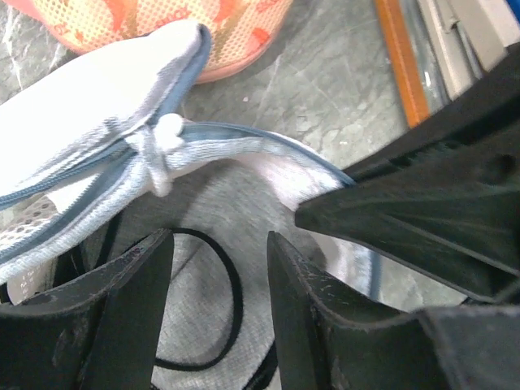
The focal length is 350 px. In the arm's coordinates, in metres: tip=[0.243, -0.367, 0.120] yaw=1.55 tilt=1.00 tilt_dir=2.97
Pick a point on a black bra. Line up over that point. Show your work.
Black bra: pixel (236, 304)
Spot straight below the gripper: (209, 237)
Error right in the picture ~ 0.015 m
Error up in the picture ~ -0.034 m
Picture right, in the arm's axes = (cos(yaw), sin(yaw)) = (cos(1.55), sin(1.55)) = (0.021, 1.000)
Picture up, in the arm's axes = (-sin(yaw), cos(yaw)) = (-1.000, 0.021)
Move = error right * picture right + error up * picture up = 0.015 * (0.021, 1.000) + (-0.034) * (-1.000, 0.021) = (0.034, 0.014) m
Target = tip + move = (0.243, -0.367) + (0.034, 0.014) = (0.277, -0.353) m
Distance to move = sqrt(0.034**2 + 0.014**2) = 0.037 m
Already lined up (within 0.02 m)? 0.037 >= 0.02, so no
